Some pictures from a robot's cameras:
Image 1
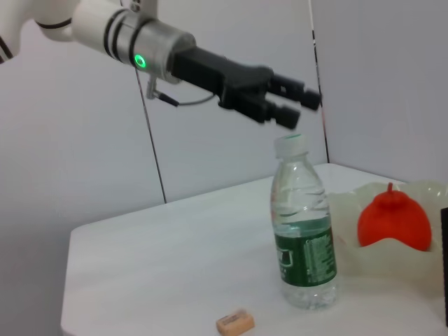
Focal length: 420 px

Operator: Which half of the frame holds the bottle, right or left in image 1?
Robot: Right.
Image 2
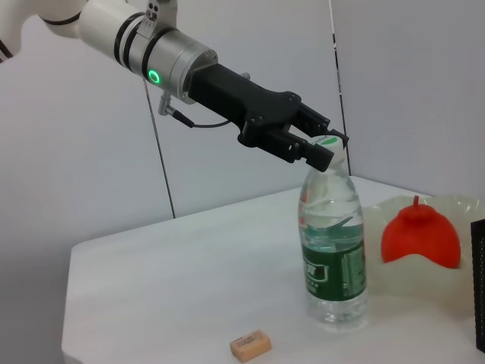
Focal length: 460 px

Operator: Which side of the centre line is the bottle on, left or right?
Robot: Right.
